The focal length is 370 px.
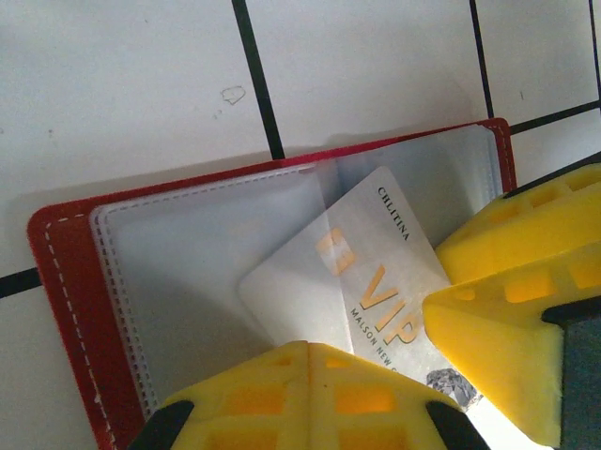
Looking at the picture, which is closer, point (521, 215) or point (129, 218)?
point (129, 218)

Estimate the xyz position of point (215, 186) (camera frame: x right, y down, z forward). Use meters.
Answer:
(-0.020, -0.010, 0.088)

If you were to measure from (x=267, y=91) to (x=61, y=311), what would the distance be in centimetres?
7.1

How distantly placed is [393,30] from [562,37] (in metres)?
0.11

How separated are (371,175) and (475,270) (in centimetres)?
4.8

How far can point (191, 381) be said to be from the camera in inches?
3.33

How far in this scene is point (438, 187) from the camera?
12.5 centimetres

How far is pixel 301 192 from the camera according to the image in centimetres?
9.7

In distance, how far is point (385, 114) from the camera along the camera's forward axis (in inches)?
4.77

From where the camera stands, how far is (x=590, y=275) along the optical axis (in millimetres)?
79

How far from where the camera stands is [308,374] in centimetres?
7.4

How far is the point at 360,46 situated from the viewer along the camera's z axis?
4.54 inches

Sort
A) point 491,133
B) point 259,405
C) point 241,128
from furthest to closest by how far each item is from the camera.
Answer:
1. point 491,133
2. point 241,128
3. point 259,405

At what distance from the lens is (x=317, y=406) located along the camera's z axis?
0.206 ft

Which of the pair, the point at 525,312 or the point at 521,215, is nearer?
the point at 525,312

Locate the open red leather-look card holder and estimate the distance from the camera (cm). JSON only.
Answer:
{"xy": [56, 272], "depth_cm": 7.4}

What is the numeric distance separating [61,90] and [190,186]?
32 millimetres

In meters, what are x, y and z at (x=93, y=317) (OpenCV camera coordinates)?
(-0.042, 0.019, 0.076)
